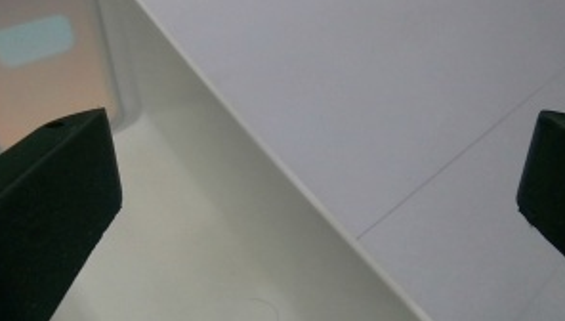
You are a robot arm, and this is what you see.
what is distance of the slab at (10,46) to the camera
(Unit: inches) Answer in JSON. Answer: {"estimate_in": 8}
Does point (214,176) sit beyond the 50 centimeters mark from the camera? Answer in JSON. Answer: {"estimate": false}
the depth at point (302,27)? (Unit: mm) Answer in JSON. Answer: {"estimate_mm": 363}
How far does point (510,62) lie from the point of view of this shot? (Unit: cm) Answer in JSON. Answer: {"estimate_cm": 37}
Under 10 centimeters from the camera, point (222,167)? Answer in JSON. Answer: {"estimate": false}
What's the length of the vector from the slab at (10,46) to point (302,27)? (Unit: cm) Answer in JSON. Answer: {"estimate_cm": 22}
